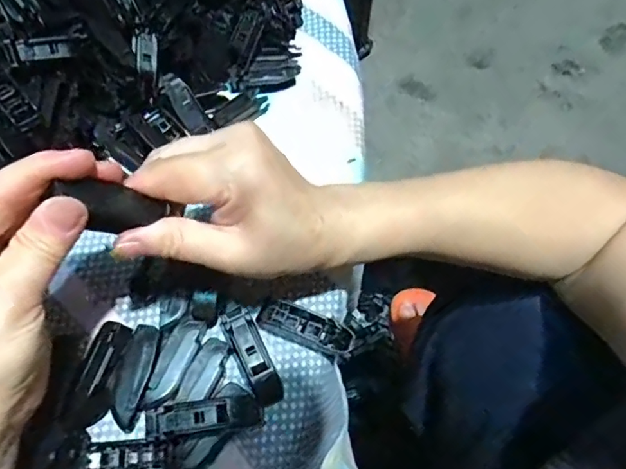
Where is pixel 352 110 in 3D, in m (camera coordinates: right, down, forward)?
(0.029, -0.091, 0.373)

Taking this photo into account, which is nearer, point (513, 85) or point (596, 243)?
point (596, 243)

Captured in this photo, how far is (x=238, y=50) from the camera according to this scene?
1.186ft

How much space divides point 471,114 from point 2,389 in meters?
1.362

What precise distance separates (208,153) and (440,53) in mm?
1462

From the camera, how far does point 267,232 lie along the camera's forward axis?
23.1 centimetres

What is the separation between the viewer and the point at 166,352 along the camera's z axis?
0.276m

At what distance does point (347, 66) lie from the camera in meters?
0.392

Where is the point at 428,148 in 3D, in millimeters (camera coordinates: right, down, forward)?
(308, -230, 1368)

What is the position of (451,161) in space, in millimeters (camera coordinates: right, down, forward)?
(367, -193, 1355)

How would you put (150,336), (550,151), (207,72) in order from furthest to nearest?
(550,151), (207,72), (150,336)

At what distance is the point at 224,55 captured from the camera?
0.360m

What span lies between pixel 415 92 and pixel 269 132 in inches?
45.27

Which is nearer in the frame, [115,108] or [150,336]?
[150,336]

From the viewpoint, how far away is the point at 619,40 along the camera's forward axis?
63.38 inches

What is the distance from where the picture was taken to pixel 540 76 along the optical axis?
149.3 centimetres

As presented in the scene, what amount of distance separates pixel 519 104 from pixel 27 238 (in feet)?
4.715

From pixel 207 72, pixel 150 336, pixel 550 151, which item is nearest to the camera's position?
pixel 150 336

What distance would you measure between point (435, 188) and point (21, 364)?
0.223 metres

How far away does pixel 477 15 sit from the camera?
1612mm

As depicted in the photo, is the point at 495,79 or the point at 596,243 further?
the point at 495,79

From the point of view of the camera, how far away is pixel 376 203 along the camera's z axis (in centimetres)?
27.5

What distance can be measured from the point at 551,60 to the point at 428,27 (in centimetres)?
36.9
